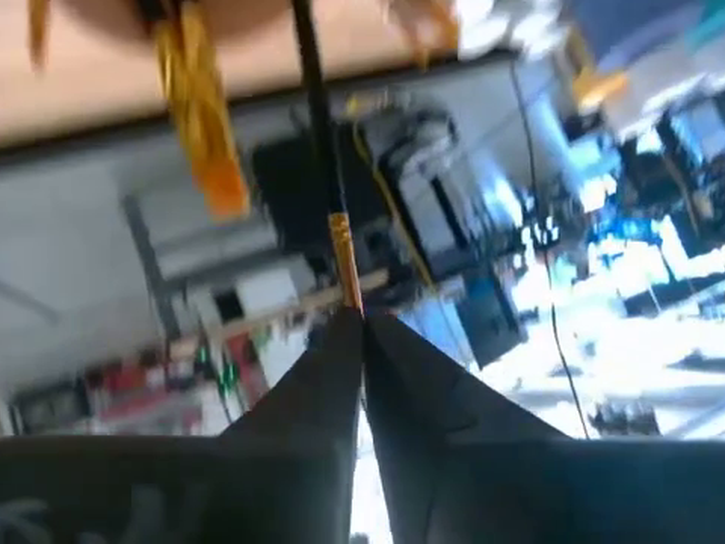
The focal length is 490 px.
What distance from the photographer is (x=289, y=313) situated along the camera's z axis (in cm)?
283.4

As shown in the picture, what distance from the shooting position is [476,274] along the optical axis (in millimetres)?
3026

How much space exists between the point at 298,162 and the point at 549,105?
7.123ft

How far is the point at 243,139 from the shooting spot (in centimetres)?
238.0

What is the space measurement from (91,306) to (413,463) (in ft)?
16.137

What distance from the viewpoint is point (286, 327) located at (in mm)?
2932

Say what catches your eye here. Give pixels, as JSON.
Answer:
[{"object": "dark-handled paintbrush", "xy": [319, 115]}]

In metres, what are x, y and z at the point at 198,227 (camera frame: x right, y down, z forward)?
(-1.037, -0.281, 3.006)

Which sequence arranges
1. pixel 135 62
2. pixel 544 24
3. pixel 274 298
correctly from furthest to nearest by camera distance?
1. pixel 274 298
2. pixel 135 62
3. pixel 544 24

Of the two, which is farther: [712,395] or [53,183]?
[712,395]

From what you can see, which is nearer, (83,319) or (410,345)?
(410,345)

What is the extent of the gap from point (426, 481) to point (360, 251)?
286.7 cm

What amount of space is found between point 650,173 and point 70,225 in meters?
4.300

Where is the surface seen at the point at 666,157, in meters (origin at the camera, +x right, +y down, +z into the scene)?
(2.419, -0.912, 4.104)

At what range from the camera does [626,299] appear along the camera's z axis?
168.24 inches

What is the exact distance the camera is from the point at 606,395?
163.67 inches

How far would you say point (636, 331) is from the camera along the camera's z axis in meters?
4.277

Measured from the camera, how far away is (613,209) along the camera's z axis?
4223 mm
